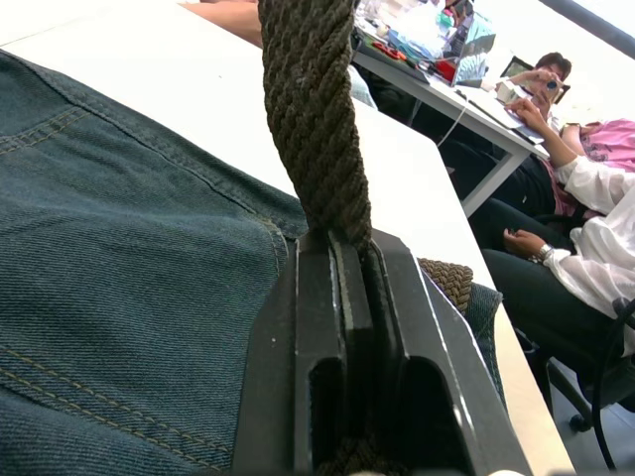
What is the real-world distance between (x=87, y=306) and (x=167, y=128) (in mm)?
148

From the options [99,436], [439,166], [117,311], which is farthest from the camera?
[439,166]

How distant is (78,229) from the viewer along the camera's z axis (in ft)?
0.52

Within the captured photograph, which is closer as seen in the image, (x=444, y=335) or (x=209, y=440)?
(x=444, y=335)

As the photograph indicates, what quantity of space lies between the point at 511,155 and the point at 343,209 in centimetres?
136.8

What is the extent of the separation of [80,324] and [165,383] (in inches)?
1.38

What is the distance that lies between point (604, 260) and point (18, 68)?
1.29 meters

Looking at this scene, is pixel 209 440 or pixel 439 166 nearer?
pixel 209 440

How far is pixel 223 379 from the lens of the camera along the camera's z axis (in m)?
0.15

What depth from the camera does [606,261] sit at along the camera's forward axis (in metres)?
1.06

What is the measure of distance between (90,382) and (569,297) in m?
1.17

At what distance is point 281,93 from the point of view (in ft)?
0.25

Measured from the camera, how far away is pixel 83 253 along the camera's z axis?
150mm

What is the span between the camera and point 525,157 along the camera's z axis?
125.8 centimetres

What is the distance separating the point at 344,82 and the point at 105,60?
1.003 ft

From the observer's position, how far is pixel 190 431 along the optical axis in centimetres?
12.6

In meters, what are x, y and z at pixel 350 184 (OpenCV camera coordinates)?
(0.007, -0.010, 0.075)

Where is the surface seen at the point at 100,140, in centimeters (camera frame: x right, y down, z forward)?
(-12.1, -5.4, 21.8)

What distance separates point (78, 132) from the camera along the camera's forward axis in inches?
8.46

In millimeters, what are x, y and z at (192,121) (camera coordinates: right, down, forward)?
(-94, -87, 296)

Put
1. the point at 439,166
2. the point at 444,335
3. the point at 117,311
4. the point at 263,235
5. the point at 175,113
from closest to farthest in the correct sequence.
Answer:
the point at 444,335
the point at 117,311
the point at 263,235
the point at 175,113
the point at 439,166

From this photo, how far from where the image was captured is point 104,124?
0.747 ft

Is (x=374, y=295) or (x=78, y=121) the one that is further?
(x=78, y=121)
